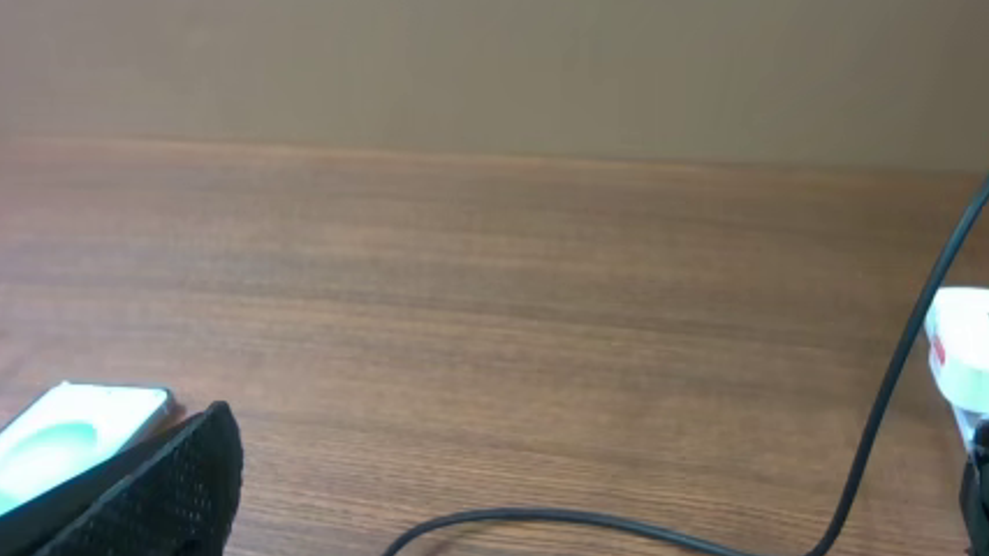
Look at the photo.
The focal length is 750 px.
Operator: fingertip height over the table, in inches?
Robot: 7.5 in
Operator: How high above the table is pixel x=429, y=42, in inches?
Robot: 3.9 in
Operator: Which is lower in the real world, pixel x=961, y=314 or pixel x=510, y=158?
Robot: pixel x=510, y=158
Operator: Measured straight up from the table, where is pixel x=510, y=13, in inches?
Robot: 4.9 in
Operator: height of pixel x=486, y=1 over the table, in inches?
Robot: 5.3 in
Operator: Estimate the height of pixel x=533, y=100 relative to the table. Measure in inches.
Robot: 2.0 in
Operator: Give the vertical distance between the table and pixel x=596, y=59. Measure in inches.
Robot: 3.4 in
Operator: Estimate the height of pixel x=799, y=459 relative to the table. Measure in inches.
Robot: 0.0 in
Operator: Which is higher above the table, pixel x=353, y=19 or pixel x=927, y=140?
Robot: pixel x=353, y=19
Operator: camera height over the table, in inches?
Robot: 10.3 in
